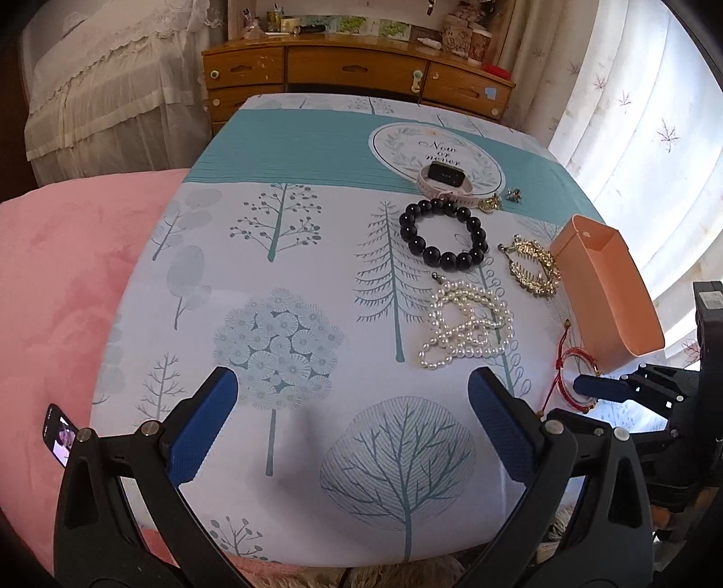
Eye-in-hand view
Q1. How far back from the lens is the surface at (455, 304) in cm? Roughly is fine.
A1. 21 cm or so.

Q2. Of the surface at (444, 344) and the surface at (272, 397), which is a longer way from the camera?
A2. The surface at (444, 344) is the more distant one.

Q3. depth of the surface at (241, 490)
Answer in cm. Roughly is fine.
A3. Depth: 12 cm.

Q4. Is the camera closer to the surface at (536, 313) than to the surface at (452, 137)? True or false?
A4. True.

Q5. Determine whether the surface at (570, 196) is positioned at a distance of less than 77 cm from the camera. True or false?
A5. True.

